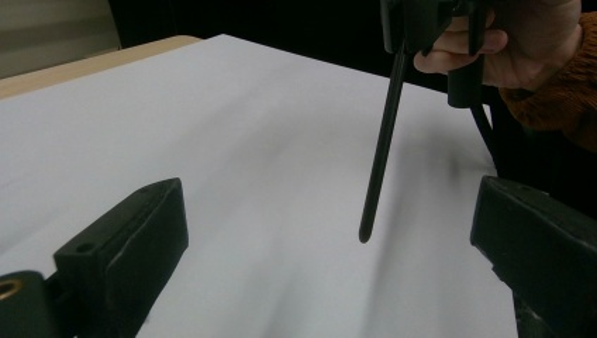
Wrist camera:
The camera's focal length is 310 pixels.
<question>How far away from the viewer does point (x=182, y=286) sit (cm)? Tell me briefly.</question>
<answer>The estimated depth of point (x=182, y=286) from the camera is 18.3 centimetres.</answer>
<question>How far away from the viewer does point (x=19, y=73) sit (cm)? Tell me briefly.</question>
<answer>The estimated depth of point (x=19, y=73) from the camera is 125.6 centimetres.</answer>
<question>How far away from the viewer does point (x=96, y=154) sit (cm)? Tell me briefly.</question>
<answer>The estimated depth of point (x=96, y=154) from the camera is 26.9 centimetres.</answer>
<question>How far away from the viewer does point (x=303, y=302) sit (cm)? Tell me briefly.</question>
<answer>The estimated depth of point (x=303, y=302) from the camera is 18.6 centimetres.</answer>
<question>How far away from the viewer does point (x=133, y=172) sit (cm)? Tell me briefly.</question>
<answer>The estimated depth of point (x=133, y=172) from the camera is 25.7 centimetres.</answer>
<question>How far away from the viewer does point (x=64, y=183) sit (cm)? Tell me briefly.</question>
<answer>The estimated depth of point (x=64, y=183) from the camera is 23.6 centimetres.</answer>
